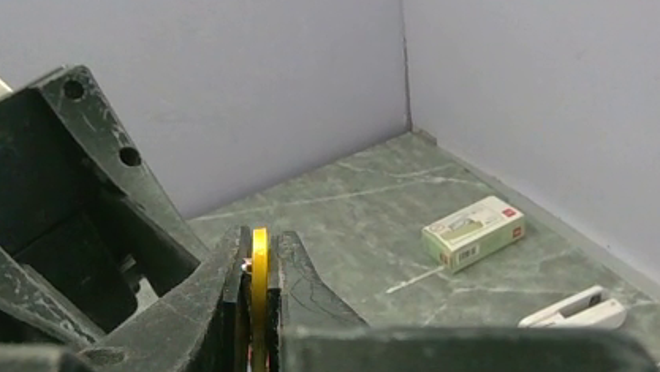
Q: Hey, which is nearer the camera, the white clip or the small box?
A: white clip
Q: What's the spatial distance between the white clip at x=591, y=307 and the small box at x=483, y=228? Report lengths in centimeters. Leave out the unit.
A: 14.6
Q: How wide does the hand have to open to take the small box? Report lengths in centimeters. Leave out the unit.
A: 5.8
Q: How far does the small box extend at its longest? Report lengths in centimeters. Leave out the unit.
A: 11.8
